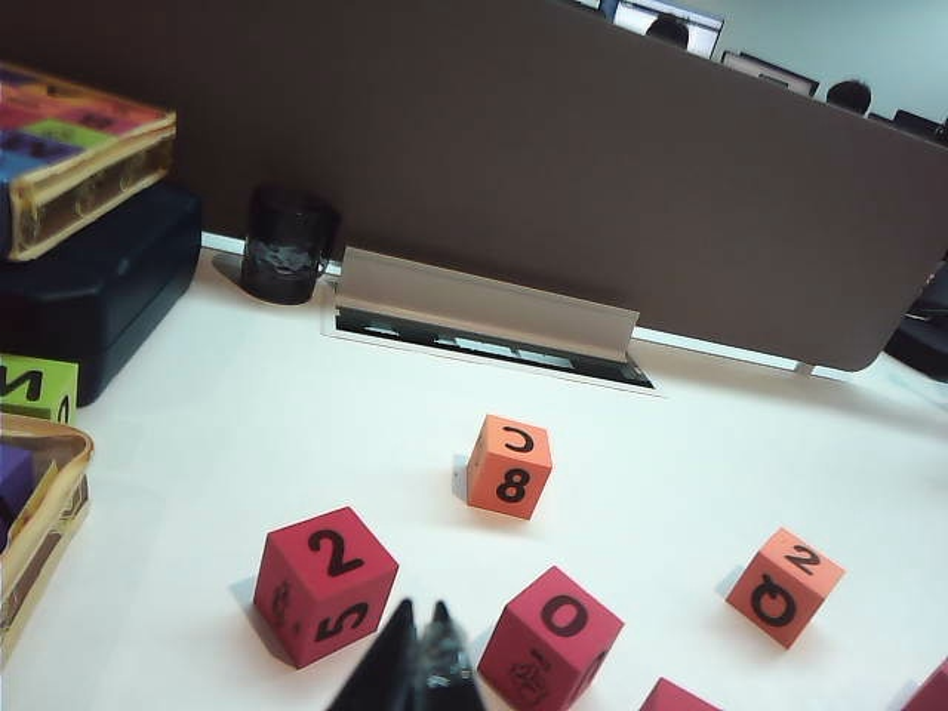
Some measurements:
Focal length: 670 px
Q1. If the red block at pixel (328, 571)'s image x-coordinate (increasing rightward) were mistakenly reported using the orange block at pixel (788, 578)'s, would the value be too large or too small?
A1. too large

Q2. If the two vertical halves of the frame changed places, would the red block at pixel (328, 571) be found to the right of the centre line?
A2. yes

